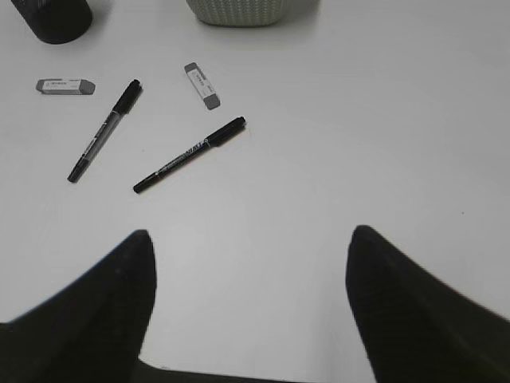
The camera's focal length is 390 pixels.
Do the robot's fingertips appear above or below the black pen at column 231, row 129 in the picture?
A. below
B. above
A
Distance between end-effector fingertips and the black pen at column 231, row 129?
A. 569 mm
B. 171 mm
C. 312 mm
C
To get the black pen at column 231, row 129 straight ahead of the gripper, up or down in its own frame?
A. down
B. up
A
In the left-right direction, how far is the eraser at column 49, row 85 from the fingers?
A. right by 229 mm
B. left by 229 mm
B
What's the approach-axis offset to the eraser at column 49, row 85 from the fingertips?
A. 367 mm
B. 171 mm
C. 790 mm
A
